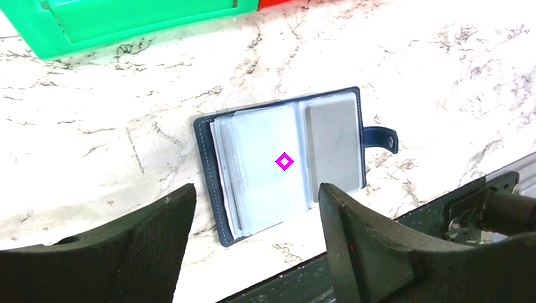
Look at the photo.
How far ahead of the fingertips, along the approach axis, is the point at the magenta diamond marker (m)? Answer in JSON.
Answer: {"value_m": 0.057}
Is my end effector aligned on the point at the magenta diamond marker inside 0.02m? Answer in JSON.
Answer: {"value": false}
